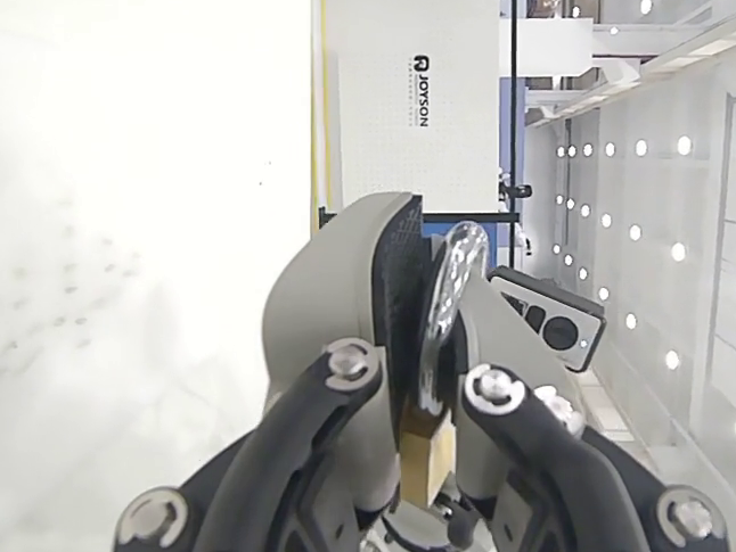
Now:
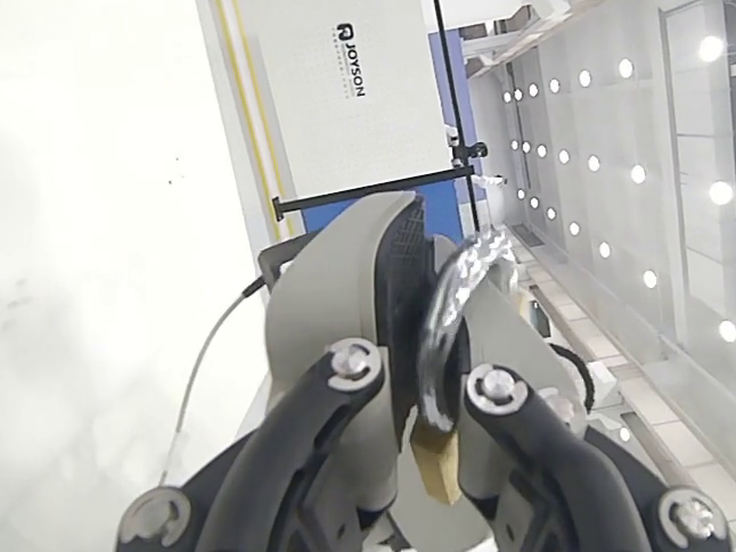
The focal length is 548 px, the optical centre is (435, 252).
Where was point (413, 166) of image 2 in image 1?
[460, 202]
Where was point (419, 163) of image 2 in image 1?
[467, 200]
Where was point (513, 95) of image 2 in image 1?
[567, 150]
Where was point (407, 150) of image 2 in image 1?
[457, 186]
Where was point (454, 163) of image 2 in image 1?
[499, 206]
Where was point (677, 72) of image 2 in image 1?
[735, 158]
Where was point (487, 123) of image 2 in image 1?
[536, 172]
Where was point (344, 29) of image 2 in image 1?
[421, 60]
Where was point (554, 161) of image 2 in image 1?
[595, 222]
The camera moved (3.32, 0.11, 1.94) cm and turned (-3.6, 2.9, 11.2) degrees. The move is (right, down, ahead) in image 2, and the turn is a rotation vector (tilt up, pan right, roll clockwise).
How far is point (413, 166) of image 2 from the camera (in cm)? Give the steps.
Match in image 1: (460, 202)
Lens distortion: small
Corrected for the turn = (460, 202) rotated by (3.6, -2.9, -11.2) degrees = (419, 166)
Parallax in x = 419 - 413 = 6 px, too small to triangulate
Estimated depth ~ 313.7 cm
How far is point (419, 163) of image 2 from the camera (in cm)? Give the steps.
Match in image 1: (467, 200)
Lens distortion: small
Corrected for the turn = (467, 200) rotated by (3.6, -2.9, -11.2) degrees = (425, 163)
Parallax in x = 425 - 419 = 6 px, too small to triangulate
Estimated depth ~ 313.7 cm
